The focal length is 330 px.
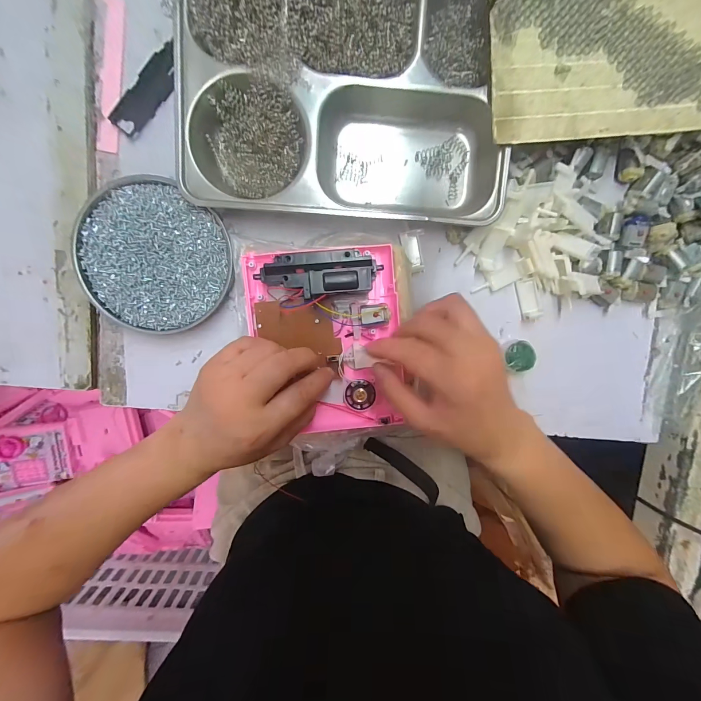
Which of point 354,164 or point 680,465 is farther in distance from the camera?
point 680,465

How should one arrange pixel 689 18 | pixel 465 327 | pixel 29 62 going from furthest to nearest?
1. pixel 29 62
2. pixel 689 18
3. pixel 465 327

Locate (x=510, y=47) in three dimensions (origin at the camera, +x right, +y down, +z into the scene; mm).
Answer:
(132, -248, 263)

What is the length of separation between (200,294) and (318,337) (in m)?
0.12

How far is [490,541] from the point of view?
549 mm

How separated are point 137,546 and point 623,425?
39.19 inches

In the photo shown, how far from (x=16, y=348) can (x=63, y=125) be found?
8.34 inches

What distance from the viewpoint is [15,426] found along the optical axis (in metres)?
0.70

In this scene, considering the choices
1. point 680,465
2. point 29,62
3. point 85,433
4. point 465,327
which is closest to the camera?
point 465,327

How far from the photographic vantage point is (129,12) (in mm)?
285

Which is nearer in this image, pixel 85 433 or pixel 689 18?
pixel 689 18

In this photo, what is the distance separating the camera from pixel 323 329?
292 millimetres

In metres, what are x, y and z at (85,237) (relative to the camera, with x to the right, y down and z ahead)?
(-0.233, -0.100, 0.290)

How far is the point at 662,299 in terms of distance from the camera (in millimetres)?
330

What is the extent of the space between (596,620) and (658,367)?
25.4 centimetres

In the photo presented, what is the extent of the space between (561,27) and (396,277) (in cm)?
23.9

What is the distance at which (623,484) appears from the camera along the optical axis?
1.362 ft

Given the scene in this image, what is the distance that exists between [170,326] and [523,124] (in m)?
0.36

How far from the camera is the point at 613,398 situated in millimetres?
356

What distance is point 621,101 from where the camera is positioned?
0.27 metres

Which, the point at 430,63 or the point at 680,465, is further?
the point at 680,465

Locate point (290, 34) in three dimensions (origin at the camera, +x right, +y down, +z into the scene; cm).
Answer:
(-4.8, -25.2, 26.0)

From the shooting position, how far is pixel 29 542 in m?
0.25
